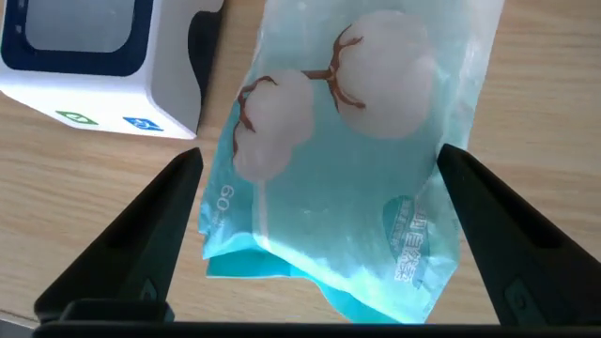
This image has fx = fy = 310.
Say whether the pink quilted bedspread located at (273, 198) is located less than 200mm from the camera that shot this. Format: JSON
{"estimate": null}

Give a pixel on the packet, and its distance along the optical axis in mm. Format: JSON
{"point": [347, 169], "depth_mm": 117}

